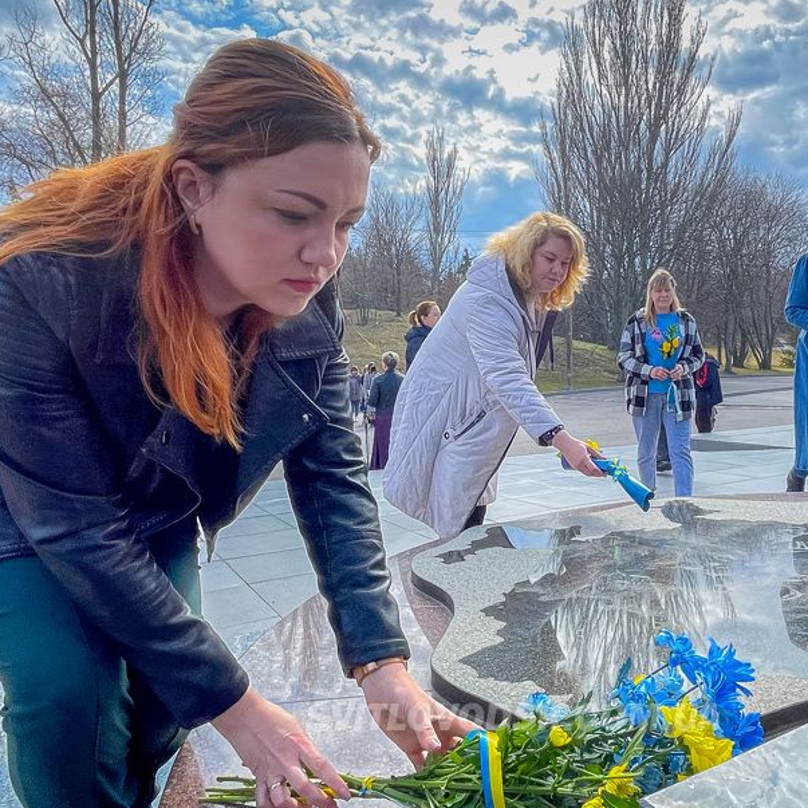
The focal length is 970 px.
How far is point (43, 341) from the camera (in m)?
1.12
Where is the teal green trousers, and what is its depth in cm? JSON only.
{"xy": [73, 724], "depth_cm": 117.0}
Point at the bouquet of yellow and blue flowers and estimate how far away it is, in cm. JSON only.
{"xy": [580, 789], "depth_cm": 102.7}
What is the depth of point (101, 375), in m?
1.17
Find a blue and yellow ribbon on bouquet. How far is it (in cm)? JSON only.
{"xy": [496, 807], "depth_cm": 103.1}
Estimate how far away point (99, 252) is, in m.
1.17
